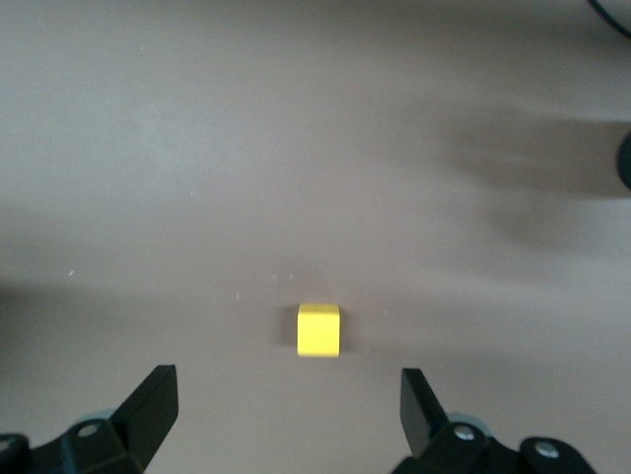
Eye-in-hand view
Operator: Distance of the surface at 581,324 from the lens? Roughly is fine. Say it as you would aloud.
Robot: Twenty inches.
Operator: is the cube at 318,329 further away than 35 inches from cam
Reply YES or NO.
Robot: NO.
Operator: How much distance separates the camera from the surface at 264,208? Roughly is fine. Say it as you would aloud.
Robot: Nineteen inches.
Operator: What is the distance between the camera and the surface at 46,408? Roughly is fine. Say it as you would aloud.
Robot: Twenty inches.
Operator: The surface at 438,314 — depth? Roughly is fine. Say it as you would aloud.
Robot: Twenty inches.
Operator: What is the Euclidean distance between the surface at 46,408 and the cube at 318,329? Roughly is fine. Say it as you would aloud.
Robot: Fifteen inches.
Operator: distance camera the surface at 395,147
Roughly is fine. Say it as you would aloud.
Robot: Nineteen inches.
